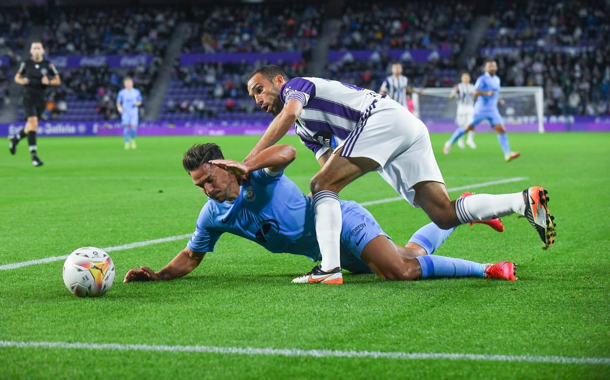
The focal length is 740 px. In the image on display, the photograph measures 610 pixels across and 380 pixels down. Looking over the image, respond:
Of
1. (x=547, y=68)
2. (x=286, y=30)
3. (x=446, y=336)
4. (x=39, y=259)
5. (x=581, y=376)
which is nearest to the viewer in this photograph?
(x=581, y=376)

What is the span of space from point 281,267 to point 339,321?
1.85 metres

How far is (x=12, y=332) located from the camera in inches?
138

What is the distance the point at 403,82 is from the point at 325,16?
22.4 m

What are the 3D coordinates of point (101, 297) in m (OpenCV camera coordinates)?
(-1.21, 0.64, 4.37)

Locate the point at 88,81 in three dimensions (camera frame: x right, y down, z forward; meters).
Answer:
(-12.10, -6.07, 41.06)

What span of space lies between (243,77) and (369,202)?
103ft

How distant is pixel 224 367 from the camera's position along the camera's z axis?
294cm

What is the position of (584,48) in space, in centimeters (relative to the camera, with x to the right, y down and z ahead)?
(1390, -702, 3656)

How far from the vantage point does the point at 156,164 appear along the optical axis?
1686 centimetres

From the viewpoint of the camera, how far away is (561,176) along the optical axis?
1288cm

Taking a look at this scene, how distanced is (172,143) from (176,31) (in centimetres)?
1999

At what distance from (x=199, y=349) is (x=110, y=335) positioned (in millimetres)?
511

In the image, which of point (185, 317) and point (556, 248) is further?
point (556, 248)

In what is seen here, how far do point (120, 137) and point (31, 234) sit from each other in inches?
1133

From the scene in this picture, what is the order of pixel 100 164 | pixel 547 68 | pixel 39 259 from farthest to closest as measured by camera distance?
pixel 547 68, pixel 100 164, pixel 39 259

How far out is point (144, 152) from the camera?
21719 mm

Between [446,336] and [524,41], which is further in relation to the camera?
[524,41]

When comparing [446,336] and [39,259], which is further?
[39,259]

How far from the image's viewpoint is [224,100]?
3881 centimetres

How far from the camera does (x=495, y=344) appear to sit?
10.6ft

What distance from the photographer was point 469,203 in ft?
16.2

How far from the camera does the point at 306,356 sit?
3.07m
